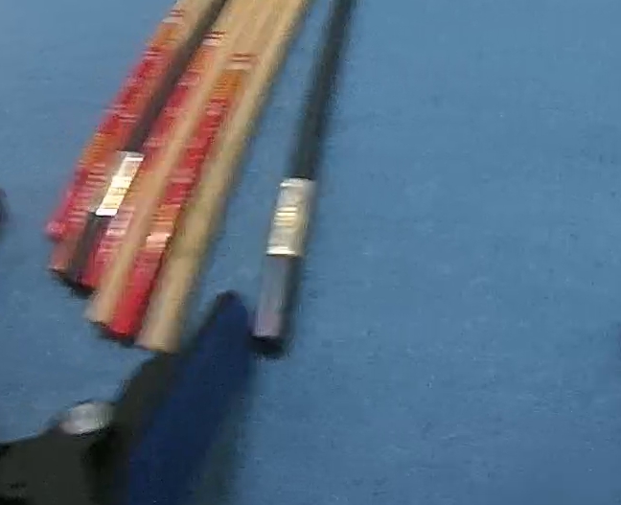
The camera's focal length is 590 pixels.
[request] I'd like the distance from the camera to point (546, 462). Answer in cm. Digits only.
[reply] 10.3
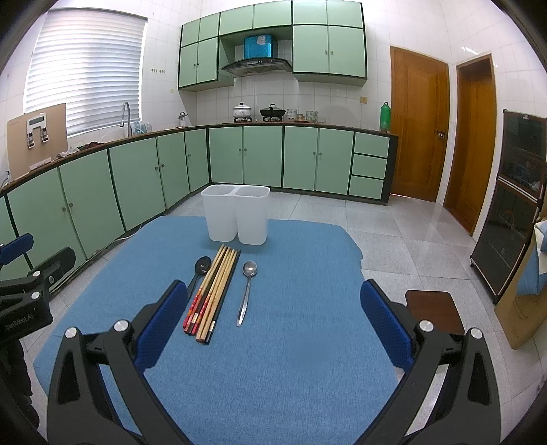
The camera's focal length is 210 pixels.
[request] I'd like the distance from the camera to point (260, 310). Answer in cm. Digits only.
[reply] 31.6
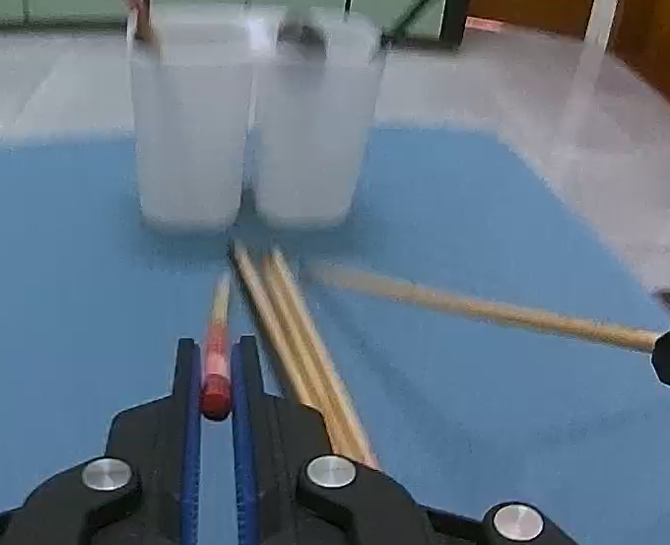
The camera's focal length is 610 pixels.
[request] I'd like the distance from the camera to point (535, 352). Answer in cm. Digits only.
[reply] 34.3
